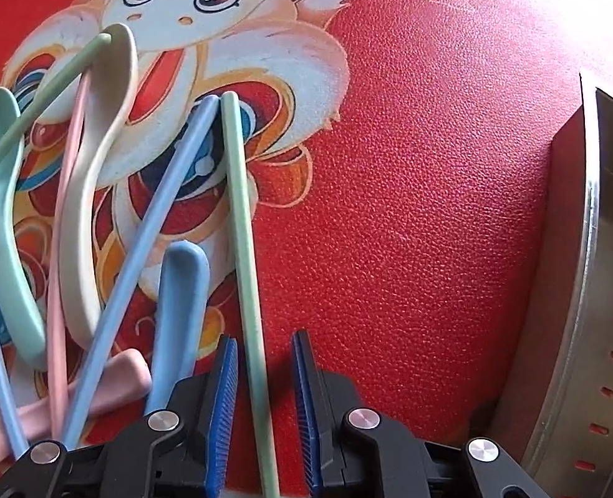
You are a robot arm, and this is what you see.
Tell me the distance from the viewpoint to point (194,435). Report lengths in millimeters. The distance from the camera to point (194,435) is 73mm.
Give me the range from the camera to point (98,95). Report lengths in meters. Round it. The distance between the lens and point (98,95) is 0.14m.
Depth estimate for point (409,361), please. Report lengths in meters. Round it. In camera coordinates, point (409,361) has a depth of 0.13m.
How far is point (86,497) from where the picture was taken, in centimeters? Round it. Seen from the camera, point (86,497) lies at a depth of 6cm.
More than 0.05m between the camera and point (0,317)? Yes
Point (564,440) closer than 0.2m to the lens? Yes
